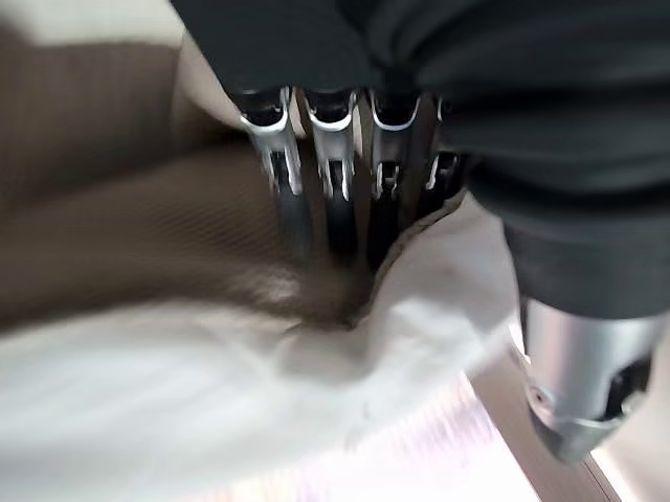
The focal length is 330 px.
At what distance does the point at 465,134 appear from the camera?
6.3 centimetres

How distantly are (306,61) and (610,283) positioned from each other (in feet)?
0.275

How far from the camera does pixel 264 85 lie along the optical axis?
0.082m

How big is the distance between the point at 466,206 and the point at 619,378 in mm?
65

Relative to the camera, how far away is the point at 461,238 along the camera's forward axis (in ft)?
0.373

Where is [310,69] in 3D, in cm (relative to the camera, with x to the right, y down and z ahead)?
(-0.7, -4.5, 7.4)

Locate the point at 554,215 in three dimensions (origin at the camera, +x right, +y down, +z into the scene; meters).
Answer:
(0.039, -0.010, 0.061)

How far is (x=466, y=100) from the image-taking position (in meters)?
0.062

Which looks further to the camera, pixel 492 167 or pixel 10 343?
pixel 10 343

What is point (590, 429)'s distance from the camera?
9.6 centimetres

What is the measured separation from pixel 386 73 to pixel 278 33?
24 millimetres

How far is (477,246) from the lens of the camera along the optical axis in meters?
0.112

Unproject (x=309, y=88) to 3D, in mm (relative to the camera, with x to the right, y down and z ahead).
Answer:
(-8, -44, 80)

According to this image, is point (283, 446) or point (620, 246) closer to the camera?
point (620, 246)

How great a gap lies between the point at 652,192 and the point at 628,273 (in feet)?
0.079

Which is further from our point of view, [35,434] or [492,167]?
[35,434]

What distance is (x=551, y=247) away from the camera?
69 mm

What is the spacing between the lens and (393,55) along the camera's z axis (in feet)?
0.214

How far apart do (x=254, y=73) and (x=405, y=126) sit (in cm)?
4.4

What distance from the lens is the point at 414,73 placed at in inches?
2.61
